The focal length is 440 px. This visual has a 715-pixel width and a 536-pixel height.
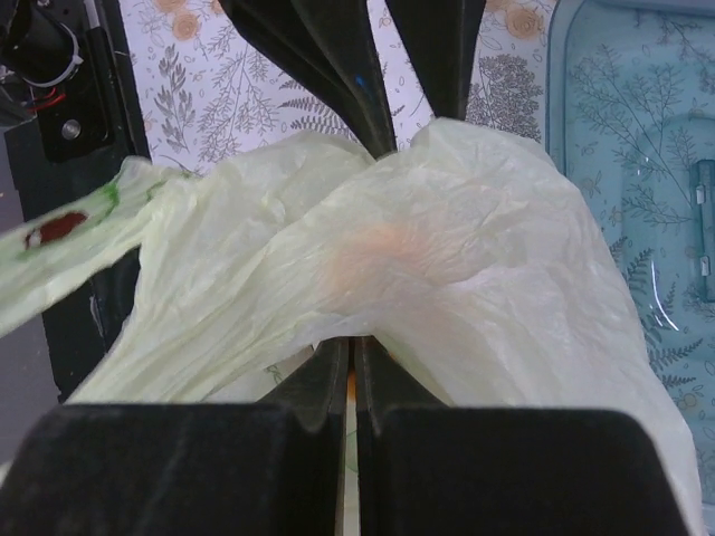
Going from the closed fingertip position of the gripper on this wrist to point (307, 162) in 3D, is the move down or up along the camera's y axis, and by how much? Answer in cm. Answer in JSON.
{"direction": "up", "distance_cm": 5.9}

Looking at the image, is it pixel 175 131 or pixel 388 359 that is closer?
pixel 388 359

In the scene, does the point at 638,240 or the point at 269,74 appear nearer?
the point at 638,240

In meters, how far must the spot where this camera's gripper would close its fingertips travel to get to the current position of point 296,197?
0.050

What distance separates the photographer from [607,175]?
33.5 centimetres

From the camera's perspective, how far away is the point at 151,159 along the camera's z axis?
0.402 m

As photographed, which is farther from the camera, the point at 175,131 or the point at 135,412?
the point at 175,131

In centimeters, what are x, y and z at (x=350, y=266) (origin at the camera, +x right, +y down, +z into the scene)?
(-0.2, -0.2, 13.2)

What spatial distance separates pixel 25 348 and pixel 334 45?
43.2 centimetres

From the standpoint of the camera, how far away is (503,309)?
128 mm

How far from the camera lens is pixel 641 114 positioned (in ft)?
1.105

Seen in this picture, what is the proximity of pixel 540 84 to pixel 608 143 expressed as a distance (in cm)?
7.2

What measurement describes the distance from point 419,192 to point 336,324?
50mm

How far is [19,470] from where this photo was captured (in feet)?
0.103

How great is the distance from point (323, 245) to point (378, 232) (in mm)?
17

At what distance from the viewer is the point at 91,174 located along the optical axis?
1.354 feet

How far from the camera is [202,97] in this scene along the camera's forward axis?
15.80 inches

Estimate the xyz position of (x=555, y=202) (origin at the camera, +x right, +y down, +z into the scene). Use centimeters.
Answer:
(6.4, -2.3, 14.1)

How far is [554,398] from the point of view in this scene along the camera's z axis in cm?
12.1

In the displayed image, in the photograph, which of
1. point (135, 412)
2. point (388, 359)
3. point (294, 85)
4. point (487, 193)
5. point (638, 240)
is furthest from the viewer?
point (294, 85)

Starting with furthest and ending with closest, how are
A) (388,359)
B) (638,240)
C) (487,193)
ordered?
(638,240) > (487,193) > (388,359)

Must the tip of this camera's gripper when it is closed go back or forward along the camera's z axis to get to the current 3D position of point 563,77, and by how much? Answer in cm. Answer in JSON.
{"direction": "forward", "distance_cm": 12.8}

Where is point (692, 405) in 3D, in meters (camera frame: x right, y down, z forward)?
(0.236, 0.094, 0.306)

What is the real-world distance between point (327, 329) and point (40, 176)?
1.431ft

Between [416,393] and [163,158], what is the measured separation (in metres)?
0.390

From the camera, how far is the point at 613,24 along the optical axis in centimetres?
34.9

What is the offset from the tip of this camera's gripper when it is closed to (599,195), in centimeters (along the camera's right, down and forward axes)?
(18.7, -7.8, 18.5)
